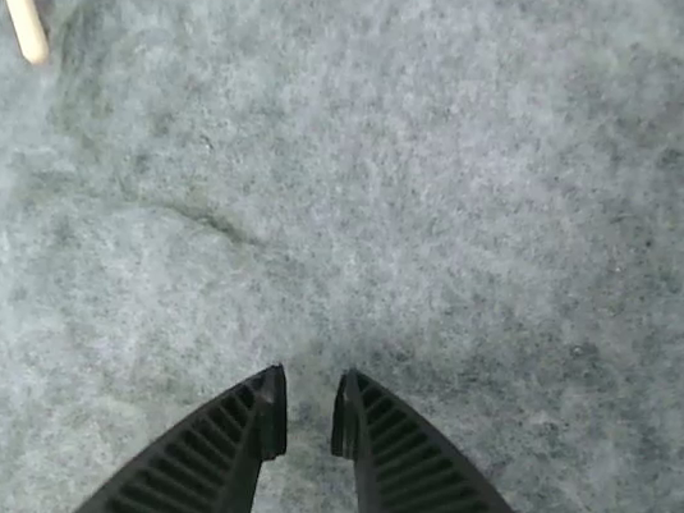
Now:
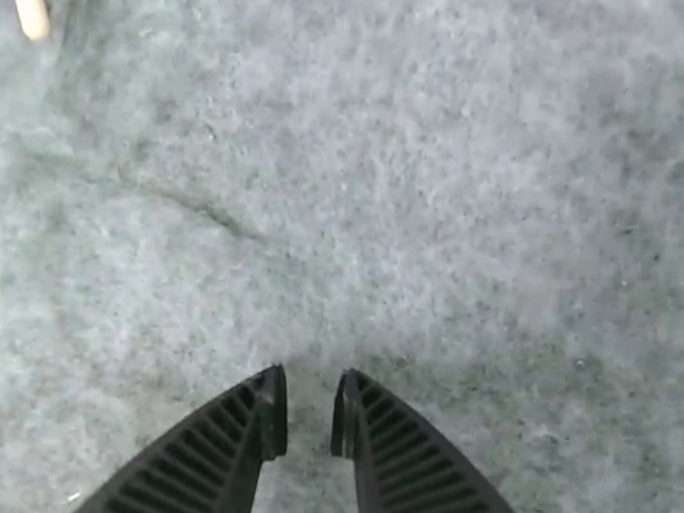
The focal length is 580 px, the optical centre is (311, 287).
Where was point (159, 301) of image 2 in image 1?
[164, 308]
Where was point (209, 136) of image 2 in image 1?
[205, 146]
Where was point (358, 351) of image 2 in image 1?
[359, 348]
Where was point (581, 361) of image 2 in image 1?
[577, 348]
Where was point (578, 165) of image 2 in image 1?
[568, 156]
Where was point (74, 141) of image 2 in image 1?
[76, 158]
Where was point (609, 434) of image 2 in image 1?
[607, 418]
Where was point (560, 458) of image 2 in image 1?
[560, 444]
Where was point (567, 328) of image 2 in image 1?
[562, 316]
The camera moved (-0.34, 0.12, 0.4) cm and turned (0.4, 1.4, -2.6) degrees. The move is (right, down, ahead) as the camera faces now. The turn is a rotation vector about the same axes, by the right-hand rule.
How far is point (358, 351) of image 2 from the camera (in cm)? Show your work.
In image 1: (359, 348)
Lens distortion: small
With the camera's turn undone = (359, 348) rotated by (-0.4, -1.4, 2.6) degrees = (342, 354)
Parallax in x = 342 - 358 = -16 px
Pixels from centre = 342 - 311 = 31 px
Depth = (focal length * move right - pixels from centre * move ahead) / parallax = (580 * (-0.34) - 31 * 0.4) / (-16) = (-197.2 - 12.4) / (-16) = -209.6 / (-16) = 13.1 cm
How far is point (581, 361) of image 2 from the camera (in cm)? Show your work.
In image 1: (577, 348)
Lens distortion: small
With the camera's turn undone = (577, 348) rotated by (-0.4, -1.4, 2.6) degrees = (557, 363)
Parallax in x = 557 - 581 = -24 px
Pixels from centre = 557 - 311 = 246 px
Depth = (focal length * move right - pixels from centre * move ahead) / parallax = (580 * (-0.34) - 246 * 0.4) / (-24) = (-197.2 - 98.4) / (-24) = -295.6 / (-24) = 12.3 cm
